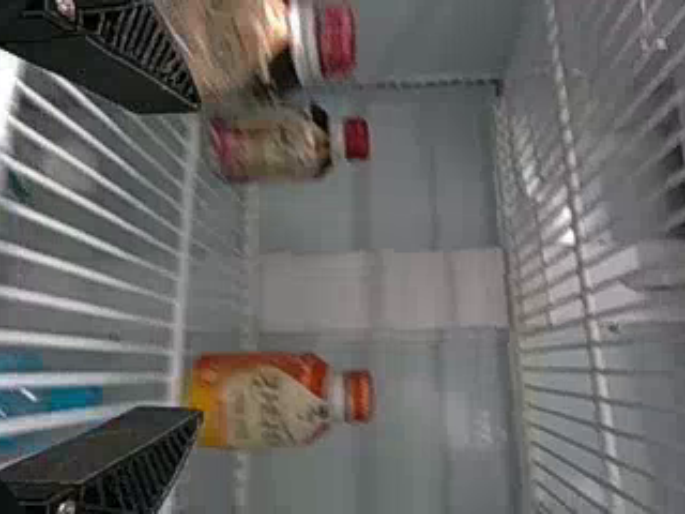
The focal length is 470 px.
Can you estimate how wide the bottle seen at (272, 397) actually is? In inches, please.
around 2.4 inches
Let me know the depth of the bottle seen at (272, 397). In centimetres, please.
around 30.9 centimetres
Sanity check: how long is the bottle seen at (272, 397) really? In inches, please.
around 5.0 inches
